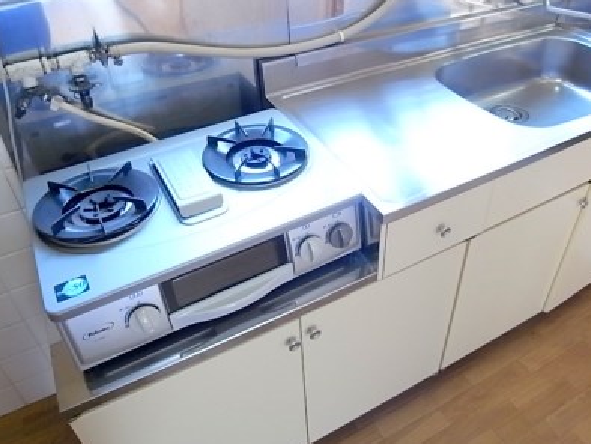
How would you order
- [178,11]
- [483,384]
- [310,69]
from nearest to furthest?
[178,11] < [310,69] < [483,384]

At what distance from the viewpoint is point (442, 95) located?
1345mm

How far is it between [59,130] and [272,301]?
2.02 feet

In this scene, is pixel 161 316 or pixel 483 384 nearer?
pixel 161 316

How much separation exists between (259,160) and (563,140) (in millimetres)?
701

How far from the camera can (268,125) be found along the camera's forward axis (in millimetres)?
1186

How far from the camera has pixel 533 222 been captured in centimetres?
132

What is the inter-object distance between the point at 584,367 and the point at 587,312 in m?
0.25

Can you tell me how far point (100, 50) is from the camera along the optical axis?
1087 millimetres

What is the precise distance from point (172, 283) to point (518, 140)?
821 millimetres

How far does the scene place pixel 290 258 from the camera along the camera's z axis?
1012 millimetres

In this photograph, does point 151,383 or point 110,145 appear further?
point 110,145

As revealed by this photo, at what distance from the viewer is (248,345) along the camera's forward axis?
3.37ft

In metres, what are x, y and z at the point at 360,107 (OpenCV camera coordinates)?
(0.17, -0.29, 1.31)

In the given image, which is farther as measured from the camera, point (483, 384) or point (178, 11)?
point (483, 384)

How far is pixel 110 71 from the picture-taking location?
116 centimetres

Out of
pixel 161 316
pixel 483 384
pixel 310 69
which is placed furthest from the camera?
pixel 483 384

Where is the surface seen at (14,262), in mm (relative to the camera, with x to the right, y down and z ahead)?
(-686, 96, 1357)

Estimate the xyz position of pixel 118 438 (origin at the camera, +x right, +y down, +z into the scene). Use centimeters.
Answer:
(-32, 39, 101)

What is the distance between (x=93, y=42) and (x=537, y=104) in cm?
131

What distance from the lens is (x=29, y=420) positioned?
1646mm

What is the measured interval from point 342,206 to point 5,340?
3.42ft

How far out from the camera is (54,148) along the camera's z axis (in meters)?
1.21
